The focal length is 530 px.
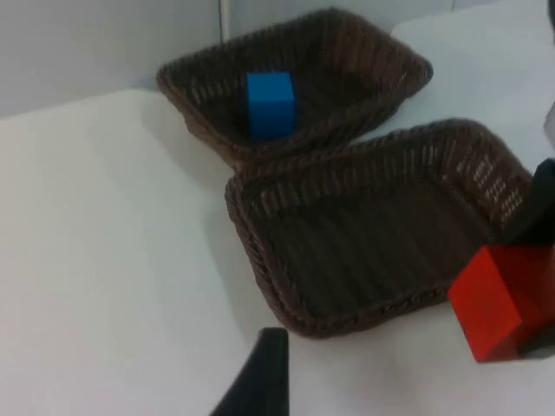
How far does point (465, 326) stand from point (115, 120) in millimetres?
500

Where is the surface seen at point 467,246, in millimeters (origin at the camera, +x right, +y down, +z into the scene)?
(186, 28, 531)

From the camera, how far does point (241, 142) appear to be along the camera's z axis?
24.24 inches

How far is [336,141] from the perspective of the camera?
23.61 inches

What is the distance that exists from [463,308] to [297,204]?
0.841ft

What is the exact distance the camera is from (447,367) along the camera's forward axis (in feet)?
1.509

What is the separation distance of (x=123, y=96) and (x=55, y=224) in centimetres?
21.9

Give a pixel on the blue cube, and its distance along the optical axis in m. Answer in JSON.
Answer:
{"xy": [270, 104], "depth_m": 0.586}

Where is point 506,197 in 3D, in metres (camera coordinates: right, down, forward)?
(0.229, -0.021, 0.542)

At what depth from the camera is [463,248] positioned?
1.736 feet

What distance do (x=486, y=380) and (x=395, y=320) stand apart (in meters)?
0.089

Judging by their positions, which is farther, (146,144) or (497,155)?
(146,144)

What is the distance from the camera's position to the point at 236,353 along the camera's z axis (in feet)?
1.517

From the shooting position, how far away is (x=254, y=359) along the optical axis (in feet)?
0.321

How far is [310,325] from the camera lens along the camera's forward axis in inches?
16.17

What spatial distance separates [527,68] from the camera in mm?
770

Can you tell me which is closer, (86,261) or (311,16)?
(86,261)
